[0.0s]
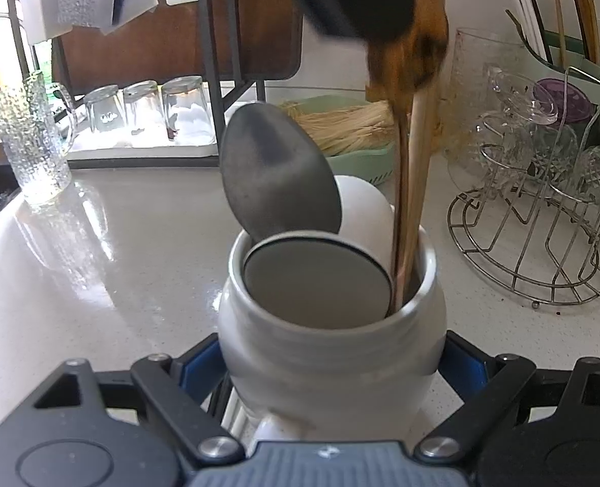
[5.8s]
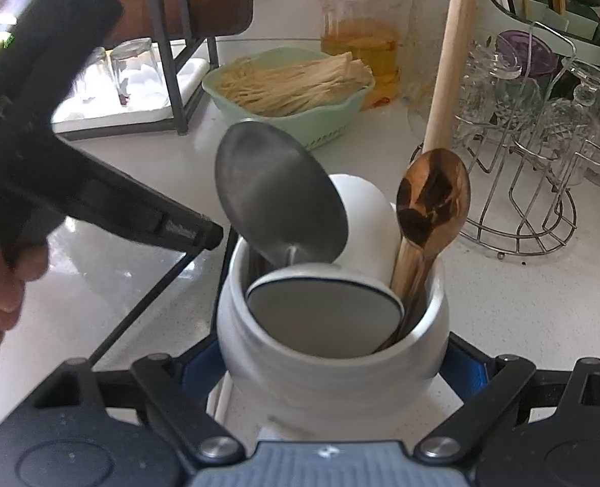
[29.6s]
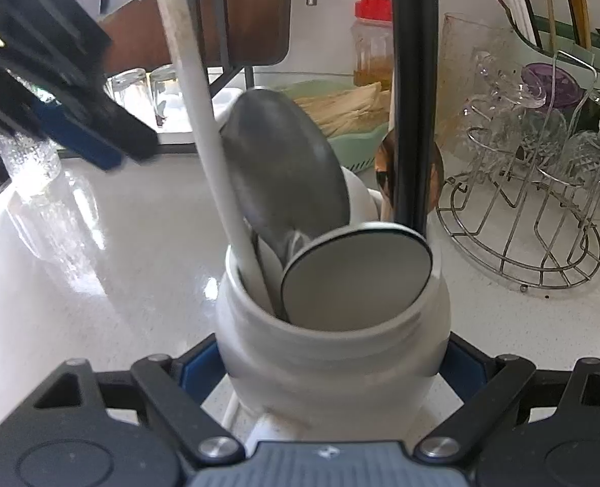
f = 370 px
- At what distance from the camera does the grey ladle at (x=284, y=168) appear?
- 8.7 cm.
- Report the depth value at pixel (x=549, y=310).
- 23.1 cm.
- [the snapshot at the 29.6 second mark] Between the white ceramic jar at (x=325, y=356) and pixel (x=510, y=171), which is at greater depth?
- Pixel (x=510, y=171).
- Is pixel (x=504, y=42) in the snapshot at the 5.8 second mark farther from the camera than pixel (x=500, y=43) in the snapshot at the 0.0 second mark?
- No.
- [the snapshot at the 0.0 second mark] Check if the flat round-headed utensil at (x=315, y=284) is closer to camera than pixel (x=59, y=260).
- Yes.
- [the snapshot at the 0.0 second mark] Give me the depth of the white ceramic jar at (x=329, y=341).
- 8.5 cm.
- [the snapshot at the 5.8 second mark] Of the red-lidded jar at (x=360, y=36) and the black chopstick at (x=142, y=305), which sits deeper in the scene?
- The red-lidded jar.
